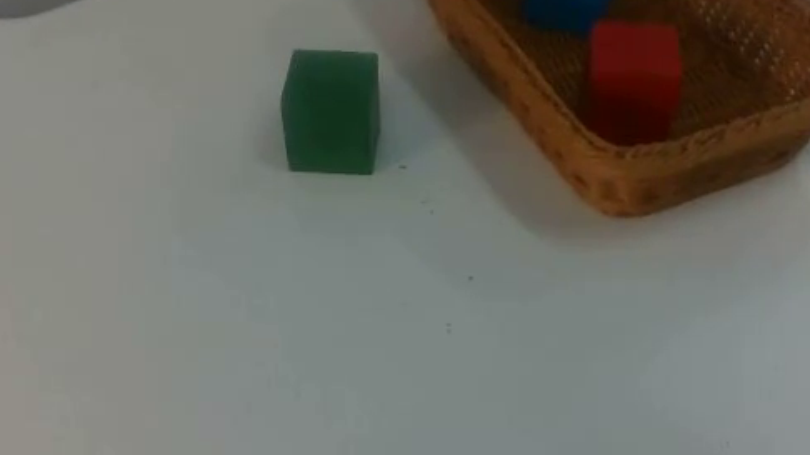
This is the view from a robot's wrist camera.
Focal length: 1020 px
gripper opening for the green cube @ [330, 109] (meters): 0.054
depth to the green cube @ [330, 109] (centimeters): 55.8
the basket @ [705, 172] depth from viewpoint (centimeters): 55.6
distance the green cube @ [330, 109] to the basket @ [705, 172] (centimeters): 20.6
